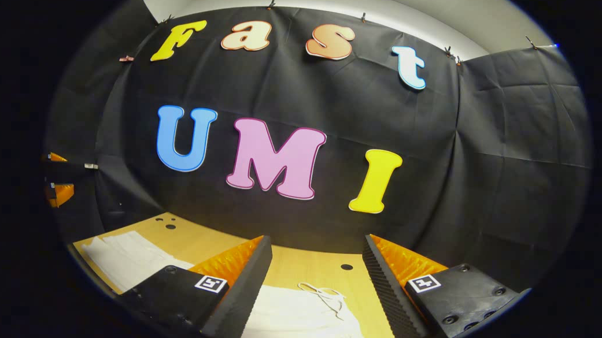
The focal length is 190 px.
- the spot at (174, 201) depth: 79.1 cm
- farther from lens, the spot at (248, 89) or the spot at (198, 222): The spot at (198, 222)
- the spot at (446, 211) observed depth: 68.4 cm
- depth to the spot at (269, 233): 80.4 cm
- the spot at (269, 233) ↔ the spot at (335, 73) distance: 84.4 cm
- direct distance the spot at (413, 147)–the spot at (198, 222): 112.5 cm
- the spot at (413, 147) depth estimate: 71.6 cm
- estimated 3D distance, the spot at (248, 89) to the spot at (174, 201): 72.3 cm
